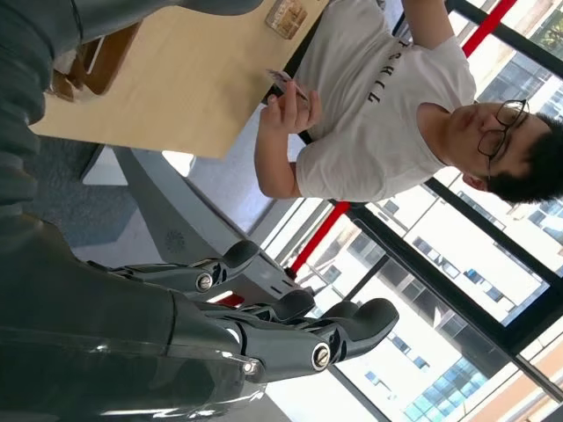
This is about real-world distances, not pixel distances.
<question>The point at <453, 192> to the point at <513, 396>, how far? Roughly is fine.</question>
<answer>2.0 metres</answer>
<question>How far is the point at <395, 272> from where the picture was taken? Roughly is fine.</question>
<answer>3.8 metres</answer>
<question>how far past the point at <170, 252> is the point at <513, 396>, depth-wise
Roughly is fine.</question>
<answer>1.9 metres</answer>
